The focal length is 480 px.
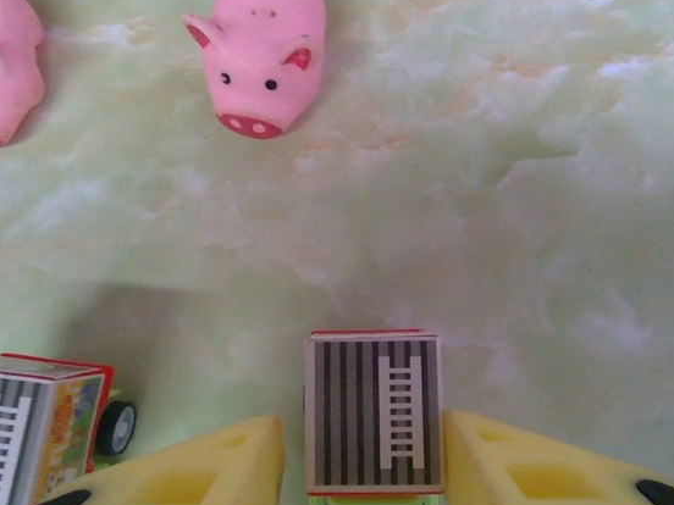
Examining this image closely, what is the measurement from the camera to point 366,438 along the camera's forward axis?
9.6 cm

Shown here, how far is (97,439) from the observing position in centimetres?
11.2

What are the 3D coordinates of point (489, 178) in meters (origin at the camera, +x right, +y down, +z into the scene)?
(0.044, -0.021, 0.135)

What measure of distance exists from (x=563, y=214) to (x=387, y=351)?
0.232ft

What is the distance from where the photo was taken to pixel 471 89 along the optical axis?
0.459 feet

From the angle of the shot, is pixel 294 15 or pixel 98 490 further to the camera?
pixel 294 15

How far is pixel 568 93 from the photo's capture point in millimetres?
139

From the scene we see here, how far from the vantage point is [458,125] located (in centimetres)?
13.8

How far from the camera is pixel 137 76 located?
14.2 centimetres

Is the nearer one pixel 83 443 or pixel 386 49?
pixel 83 443

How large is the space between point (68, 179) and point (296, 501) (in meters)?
0.108

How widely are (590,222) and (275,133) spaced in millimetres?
92

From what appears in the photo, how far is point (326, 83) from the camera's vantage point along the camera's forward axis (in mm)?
141

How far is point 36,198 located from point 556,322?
149mm

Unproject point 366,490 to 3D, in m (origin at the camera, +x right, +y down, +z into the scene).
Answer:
(0.006, 0.048, 0.095)

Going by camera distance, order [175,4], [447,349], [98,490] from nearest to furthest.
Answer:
[98,490] → [447,349] → [175,4]

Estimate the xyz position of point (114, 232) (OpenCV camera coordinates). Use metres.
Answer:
(-0.062, -0.006, 0.134)

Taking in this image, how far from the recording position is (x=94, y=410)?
0.351 ft

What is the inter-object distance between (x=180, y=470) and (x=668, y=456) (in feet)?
0.401

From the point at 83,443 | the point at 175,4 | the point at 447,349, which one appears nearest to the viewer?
the point at 83,443

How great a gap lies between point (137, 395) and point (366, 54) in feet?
0.381

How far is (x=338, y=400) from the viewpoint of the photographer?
0.323ft

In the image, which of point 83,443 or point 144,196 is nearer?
point 83,443
